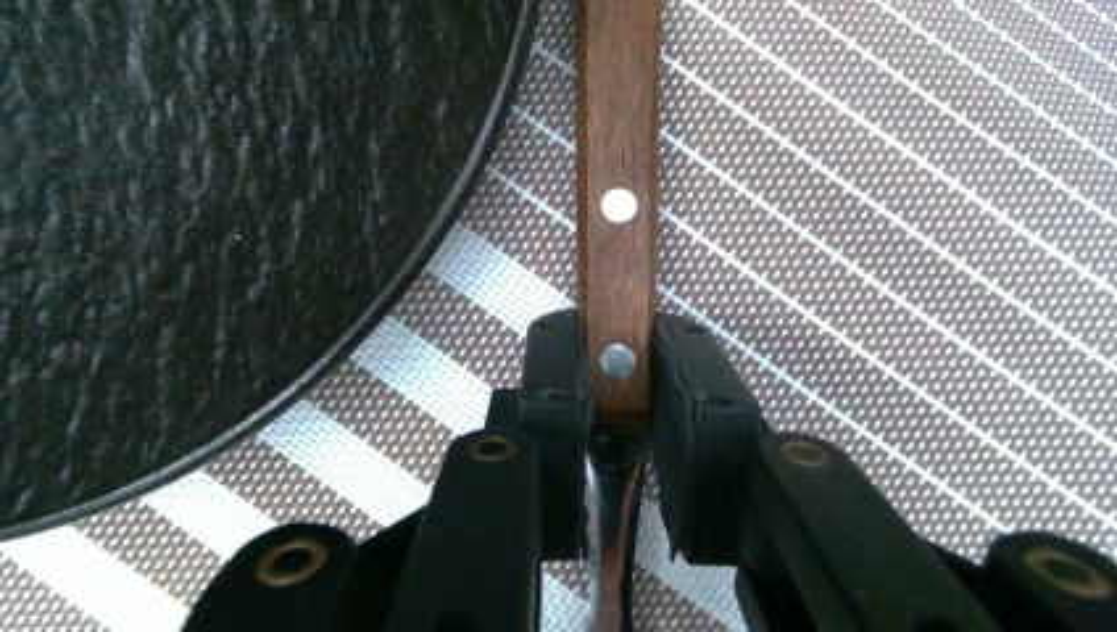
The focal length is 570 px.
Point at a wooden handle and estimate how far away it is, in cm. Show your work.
Location: (633, 161)
Opposite edges: (578, 211), (657, 211)
Apparent span = 657 - 578 = 79 px
True span ≈ 1.2 cm
Distance from the camera = focal length * true span / apparent span = 570 * 1.2 / 79 = 8.7 cm
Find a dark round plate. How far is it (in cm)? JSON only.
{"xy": [246, 140], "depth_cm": 10.3}
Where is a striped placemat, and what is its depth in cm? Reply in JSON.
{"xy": [889, 240], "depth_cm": 11.4}
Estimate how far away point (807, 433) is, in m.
0.113
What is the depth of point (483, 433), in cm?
7.0
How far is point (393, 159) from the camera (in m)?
0.094
